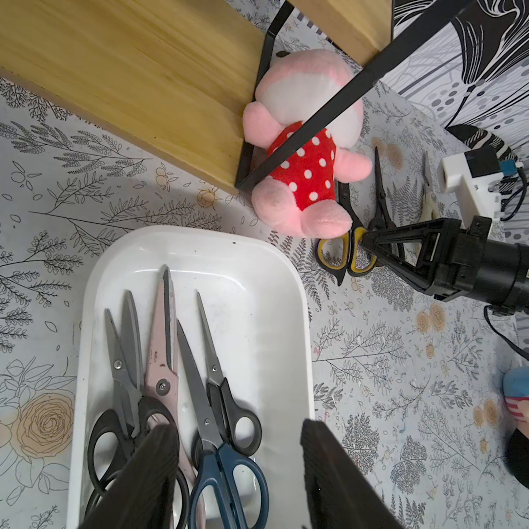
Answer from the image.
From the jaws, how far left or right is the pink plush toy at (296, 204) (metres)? 0.056 to the right
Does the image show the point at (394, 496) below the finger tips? Yes
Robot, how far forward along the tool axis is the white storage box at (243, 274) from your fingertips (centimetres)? 17.9
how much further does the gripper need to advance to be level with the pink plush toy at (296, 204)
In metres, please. 0.206
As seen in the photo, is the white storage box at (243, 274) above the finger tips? Yes
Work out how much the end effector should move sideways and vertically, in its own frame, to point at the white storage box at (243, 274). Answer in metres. 0.007 to the right, 0.043 down
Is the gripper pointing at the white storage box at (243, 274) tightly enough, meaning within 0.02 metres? No
